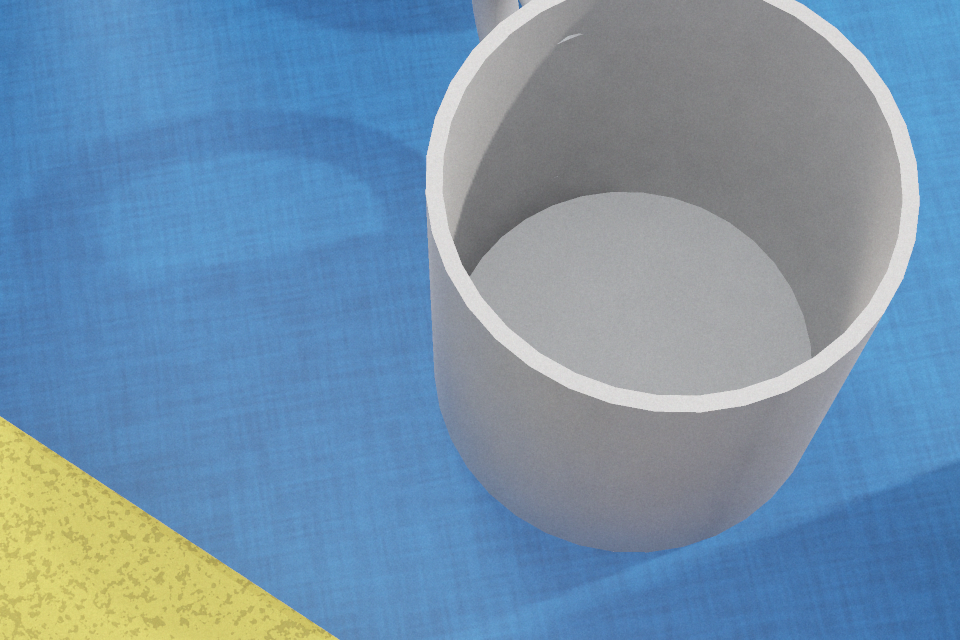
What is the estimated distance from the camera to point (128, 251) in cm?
42.5

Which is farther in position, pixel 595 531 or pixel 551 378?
pixel 595 531

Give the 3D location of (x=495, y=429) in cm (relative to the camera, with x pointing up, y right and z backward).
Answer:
(-2.1, 0.3, -36.0)

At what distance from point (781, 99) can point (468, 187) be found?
6.5cm

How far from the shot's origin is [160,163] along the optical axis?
0.433 metres

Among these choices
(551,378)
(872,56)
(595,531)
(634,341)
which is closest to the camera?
(551,378)

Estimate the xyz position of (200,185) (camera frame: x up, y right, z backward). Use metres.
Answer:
(0.031, -0.065, -0.431)

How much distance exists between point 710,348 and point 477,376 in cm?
8.6

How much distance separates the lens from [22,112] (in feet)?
1.436

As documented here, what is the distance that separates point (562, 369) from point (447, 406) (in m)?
0.083

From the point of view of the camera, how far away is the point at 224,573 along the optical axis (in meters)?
0.358

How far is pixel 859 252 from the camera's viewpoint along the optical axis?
1.187 feet

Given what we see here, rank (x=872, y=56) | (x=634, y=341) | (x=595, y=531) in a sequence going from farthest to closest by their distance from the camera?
(x=872, y=56)
(x=634, y=341)
(x=595, y=531)

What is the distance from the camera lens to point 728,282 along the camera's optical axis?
0.419 meters

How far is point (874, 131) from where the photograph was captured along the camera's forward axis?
0.339 m

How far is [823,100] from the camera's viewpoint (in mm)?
353

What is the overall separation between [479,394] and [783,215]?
90mm

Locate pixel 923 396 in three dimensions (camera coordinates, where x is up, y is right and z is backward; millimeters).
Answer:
(-17, 99, -413)

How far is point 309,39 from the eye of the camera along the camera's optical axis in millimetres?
445

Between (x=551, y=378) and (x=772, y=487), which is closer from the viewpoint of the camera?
(x=551, y=378)

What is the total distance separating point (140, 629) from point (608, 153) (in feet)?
0.475

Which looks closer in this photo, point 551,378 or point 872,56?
point 551,378

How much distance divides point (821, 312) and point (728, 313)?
0.96 inches
